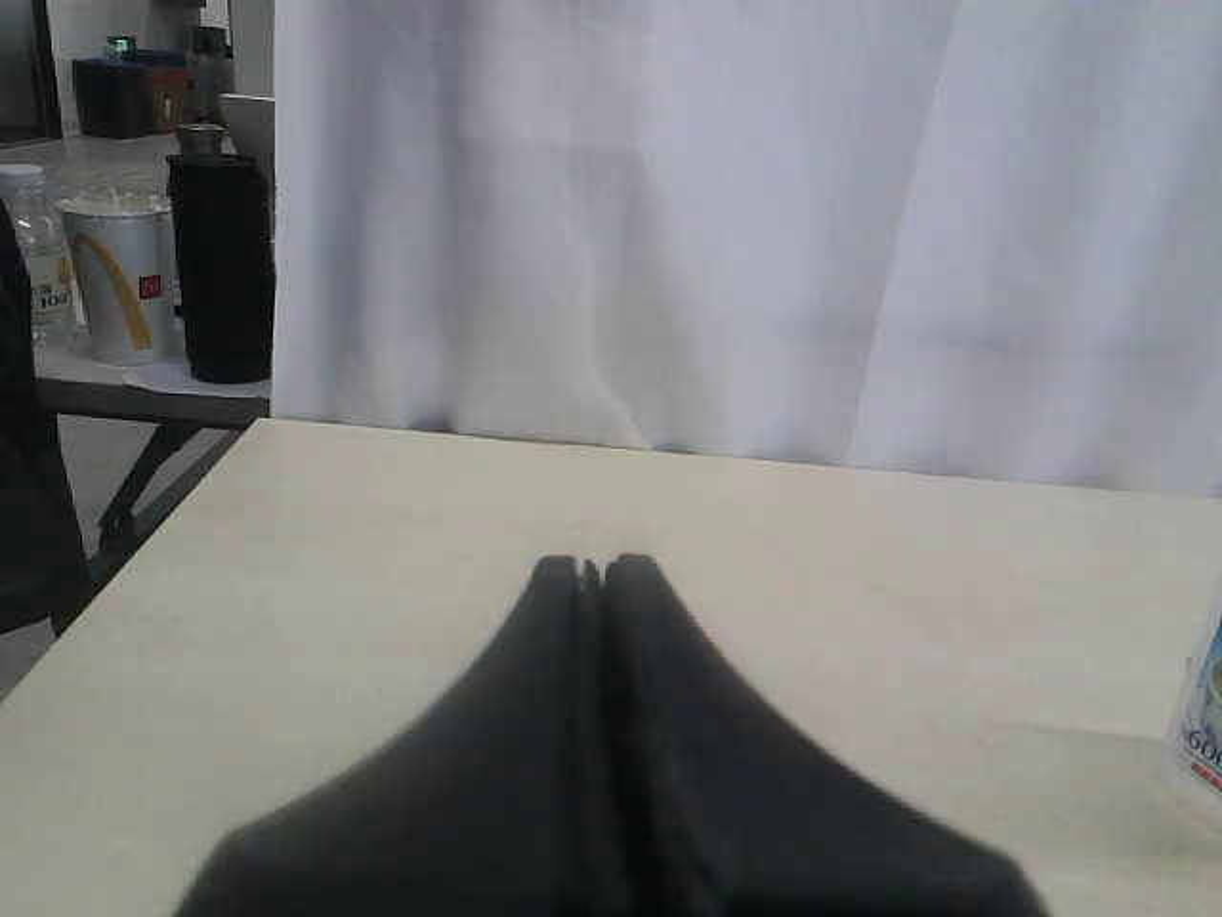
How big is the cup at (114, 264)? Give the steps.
Physical span ≈ 13.7 cm
Edges: (112, 200), (118, 364)
Span in the image = √((118 - 112)² + (364 - 200)²) = 164 px
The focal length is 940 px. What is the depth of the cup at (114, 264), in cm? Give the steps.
Distance from the camera = focal length · physical span / span in the image = 940 · 13.7 / 164 = 78.5 cm
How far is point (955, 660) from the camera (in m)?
0.500
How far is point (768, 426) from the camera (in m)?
0.707
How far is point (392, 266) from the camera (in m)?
0.656
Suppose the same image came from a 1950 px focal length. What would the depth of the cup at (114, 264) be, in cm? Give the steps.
Distance from the camera = focal length · physical span / span in the image = 1950 · 13.7 / 164 = 162.9 cm
